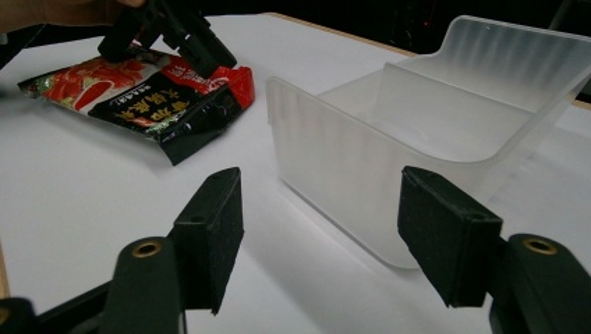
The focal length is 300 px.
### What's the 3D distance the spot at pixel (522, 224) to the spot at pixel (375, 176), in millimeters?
Estimated: 144 mm.

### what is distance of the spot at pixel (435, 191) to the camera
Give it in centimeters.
Close to 7.9 cm.

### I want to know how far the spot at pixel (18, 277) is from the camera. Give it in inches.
It's 7.0 in away.

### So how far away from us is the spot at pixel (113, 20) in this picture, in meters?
It's roughly 0.327 m from the lens.

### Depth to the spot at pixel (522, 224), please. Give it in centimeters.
Estimated at 21.1 cm.

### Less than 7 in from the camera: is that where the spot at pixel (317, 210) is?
no

